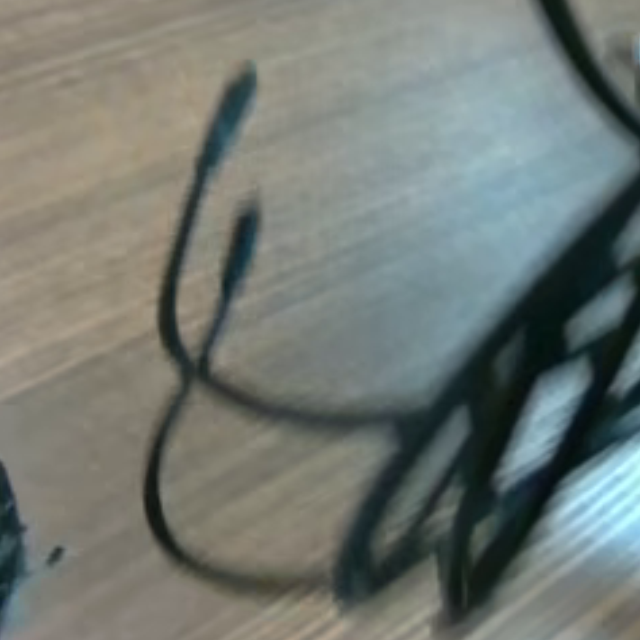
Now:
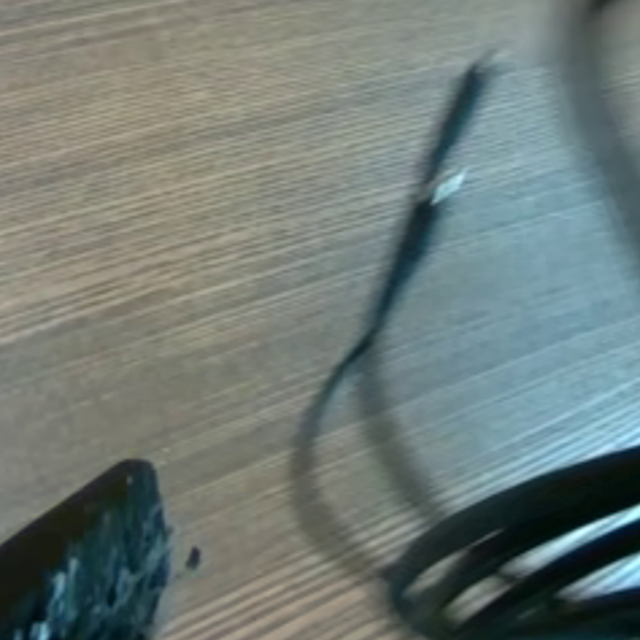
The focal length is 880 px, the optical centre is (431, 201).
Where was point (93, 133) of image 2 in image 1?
[89, 172]
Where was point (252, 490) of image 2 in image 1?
[284, 502]
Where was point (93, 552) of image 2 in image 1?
on the gripper
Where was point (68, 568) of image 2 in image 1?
on the gripper
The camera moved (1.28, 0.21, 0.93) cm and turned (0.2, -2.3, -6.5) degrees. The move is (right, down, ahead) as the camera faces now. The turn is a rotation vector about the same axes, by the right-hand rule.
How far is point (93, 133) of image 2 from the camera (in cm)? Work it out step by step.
Match in image 1: (89, 172)
Lens distortion: small
Without the rotation = (89, 172) rotated by (-0.2, 2.3, 6.5) degrees = (134, 139)
Disparity in x = 134 - 93 = 41 px
Pixels from centre = 134 - 431 = -297 px
Depth = (focal length * move right - pixels from centre * move ahead) / disparity = (880 * 1.28 - (-297) * 0.93) / 41 = (1126.4 - (-276.21)) / 41 = 1402.61 / 41 = 34.2 cm
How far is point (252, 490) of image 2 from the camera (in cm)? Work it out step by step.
Match in image 1: (284, 502)
Lens distortion: small
Without the rotation = (284, 502) rotated by (-0.2, 2.3, 6.5) degrees = (287, 487)
Disparity in x = 287 - 252 = 35 px
Pixels from centre = 287 - 431 = -144 px
Depth = (focal length * move right - pixels from centre * move ahead) / disparity = (880 * 1.28 - (-144) * 0.93) / 35 = (1126.4 - (-133.92)) / 35 = 1260.32 / 35 = 36.0 cm
